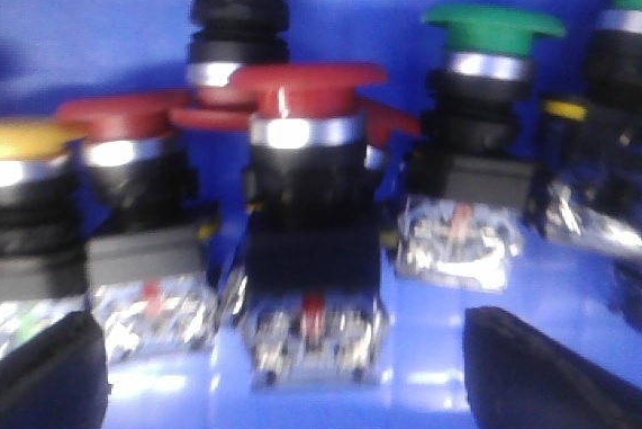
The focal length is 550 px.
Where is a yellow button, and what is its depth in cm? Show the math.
Location: (6, 139)
Edge pixels: (10, 118), (12, 158)
Apparent size = √((12 − 10)² + (158 − 118)²) = 40 px
Real size ≈ 1.1 cm
Distance = focal length × real size / apparent size = 550 × 1.1 / 40 = 15.1 cm
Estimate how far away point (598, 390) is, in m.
0.080
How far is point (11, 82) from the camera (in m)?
0.175
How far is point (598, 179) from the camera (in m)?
0.148
